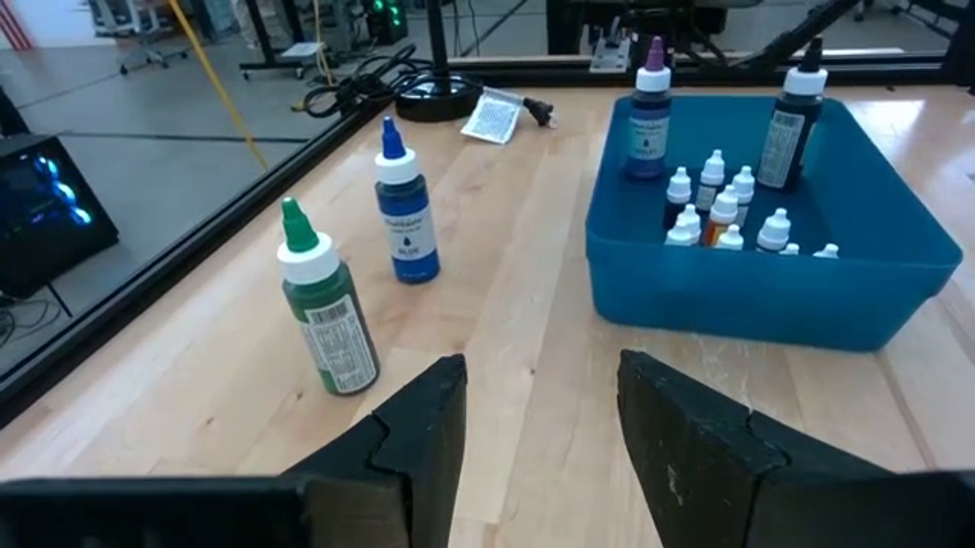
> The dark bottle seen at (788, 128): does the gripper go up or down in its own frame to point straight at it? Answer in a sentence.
In the end effector's frame, the vertical direction toward the dark bottle seen at (788, 128) is up.
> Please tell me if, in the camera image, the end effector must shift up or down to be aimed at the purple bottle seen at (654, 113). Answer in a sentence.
It has to go up to point at the purple bottle seen at (654, 113).
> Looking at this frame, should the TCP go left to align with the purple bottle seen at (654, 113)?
Nope.
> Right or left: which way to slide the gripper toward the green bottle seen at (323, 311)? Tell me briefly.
Left, judging by the image.
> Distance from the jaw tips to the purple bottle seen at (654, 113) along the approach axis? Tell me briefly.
Looks like 14.4 in.
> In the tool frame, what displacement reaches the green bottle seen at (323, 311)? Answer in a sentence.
The fingertips will meet the green bottle seen at (323, 311) after a gripper-frame move of 3.8 in to the left, 1.8 in down and 5.4 in forward.
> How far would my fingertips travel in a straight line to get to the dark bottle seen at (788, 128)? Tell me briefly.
About 16.4 in straight-line.
